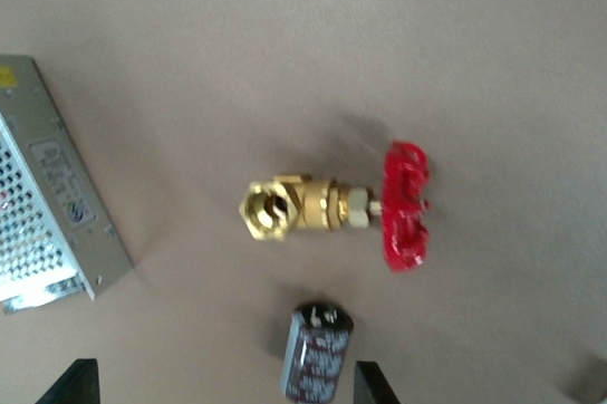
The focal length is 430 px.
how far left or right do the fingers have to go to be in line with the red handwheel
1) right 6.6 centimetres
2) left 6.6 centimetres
1) right 6.6 centimetres

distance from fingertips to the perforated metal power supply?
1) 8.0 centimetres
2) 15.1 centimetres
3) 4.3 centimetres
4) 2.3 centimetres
2) 15.1 centimetres

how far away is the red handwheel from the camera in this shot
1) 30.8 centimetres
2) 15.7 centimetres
2) 15.7 centimetres

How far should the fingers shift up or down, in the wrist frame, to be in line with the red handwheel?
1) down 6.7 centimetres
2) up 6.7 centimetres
2) up 6.7 centimetres

